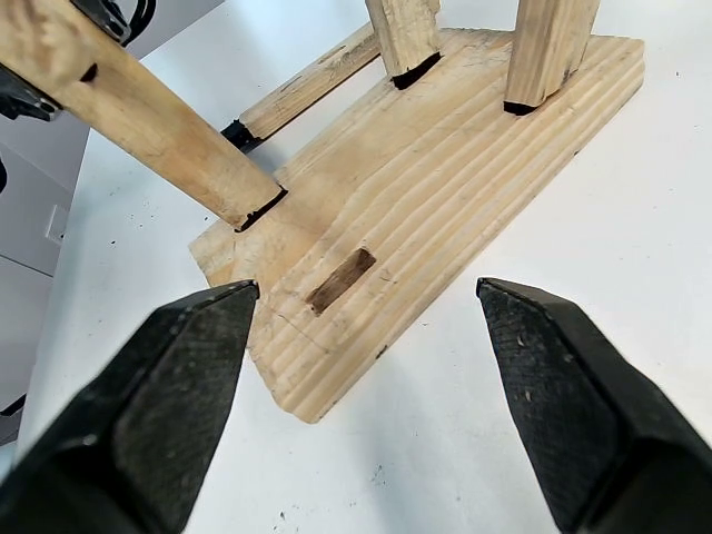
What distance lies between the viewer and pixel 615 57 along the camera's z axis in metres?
0.168

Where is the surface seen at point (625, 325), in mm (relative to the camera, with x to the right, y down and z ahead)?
(90, 15, 115)

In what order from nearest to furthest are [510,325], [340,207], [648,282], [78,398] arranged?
[78,398] → [510,325] → [648,282] → [340,207]

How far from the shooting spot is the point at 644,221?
0.130 m

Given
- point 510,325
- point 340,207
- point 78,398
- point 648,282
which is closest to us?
point 78,398

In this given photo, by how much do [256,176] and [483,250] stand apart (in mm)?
139

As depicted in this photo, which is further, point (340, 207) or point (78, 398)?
point (340, 207)

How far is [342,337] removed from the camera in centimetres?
14.5

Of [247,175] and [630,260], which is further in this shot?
[247,175]

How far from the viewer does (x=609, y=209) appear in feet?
0.452

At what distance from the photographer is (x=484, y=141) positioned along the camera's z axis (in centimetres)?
17.3

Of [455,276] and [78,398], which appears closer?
[78,398]

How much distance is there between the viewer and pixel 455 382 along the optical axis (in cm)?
12.7

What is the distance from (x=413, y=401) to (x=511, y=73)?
16.3 centimetres

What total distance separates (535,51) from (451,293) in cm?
11.8

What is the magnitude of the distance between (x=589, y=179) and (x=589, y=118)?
36mm

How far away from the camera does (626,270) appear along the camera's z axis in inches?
4.87

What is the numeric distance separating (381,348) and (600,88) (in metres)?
0.163

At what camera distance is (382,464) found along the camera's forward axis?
12.3 cm

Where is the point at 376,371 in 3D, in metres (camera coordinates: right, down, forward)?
(0.007, 0.038, 0.140)

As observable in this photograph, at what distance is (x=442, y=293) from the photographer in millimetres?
147

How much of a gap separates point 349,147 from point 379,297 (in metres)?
0.116

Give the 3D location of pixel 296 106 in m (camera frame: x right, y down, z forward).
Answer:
(-0.056, -0.151, 0.294)
